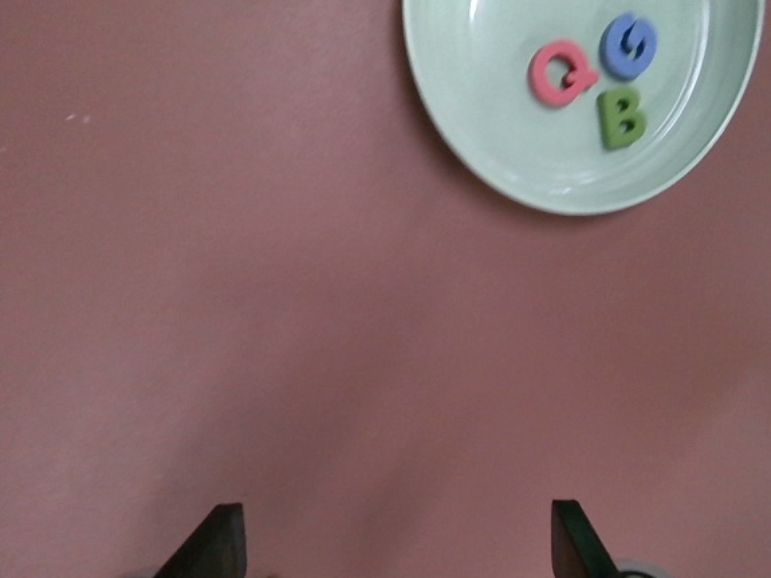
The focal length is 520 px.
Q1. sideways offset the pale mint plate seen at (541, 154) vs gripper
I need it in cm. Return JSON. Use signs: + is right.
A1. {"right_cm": 7.3}

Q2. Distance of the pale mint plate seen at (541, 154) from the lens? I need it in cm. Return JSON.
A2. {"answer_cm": 29.2}

